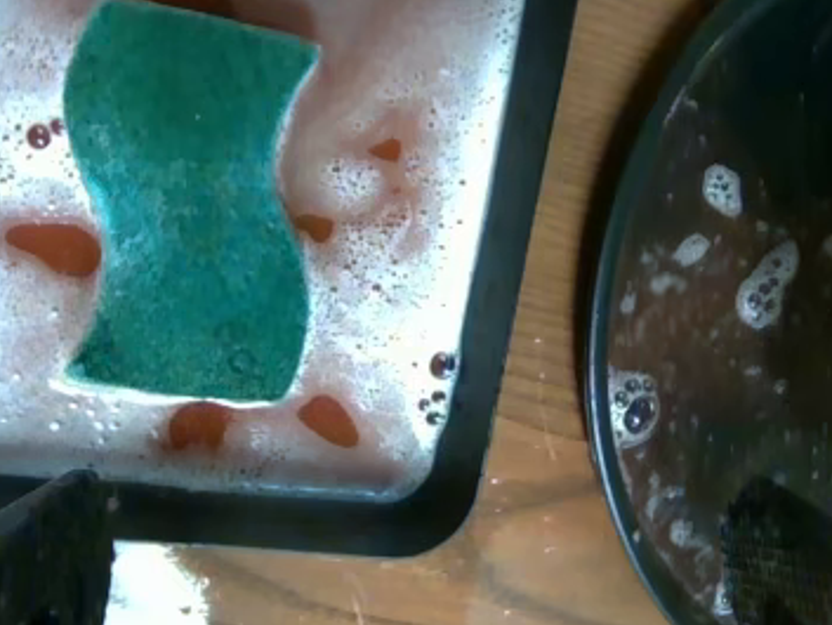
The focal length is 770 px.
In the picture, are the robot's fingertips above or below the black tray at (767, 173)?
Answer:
below
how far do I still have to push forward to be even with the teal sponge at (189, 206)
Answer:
about 14.0cm
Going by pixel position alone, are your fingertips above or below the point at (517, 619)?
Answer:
above
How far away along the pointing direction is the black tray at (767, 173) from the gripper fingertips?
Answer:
about 22.4cm
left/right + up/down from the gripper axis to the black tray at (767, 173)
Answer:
right: 14.3cm and down: 4.0cm
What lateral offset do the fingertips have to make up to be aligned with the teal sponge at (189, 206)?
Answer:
left: 6.8cm
